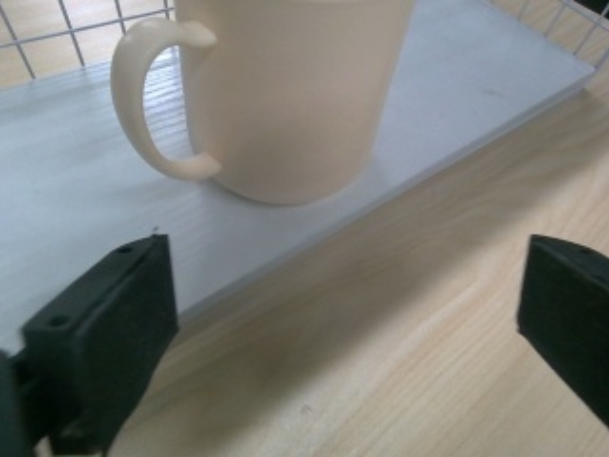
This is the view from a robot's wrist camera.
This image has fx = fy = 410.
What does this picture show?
A cream mug stands on a grey board above a light wood-grain surface, with wire mesh behind it and dark gripper fingers in front.
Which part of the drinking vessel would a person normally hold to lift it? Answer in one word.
Handle
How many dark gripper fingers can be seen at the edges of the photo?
Two fingers
Find the depth of the mug at (288, 98). Roughly is fine.
13cm
What's the straight distance from the spot at (410, 195) over to the spot at (476, 265)? Roughly is fine.
5cm
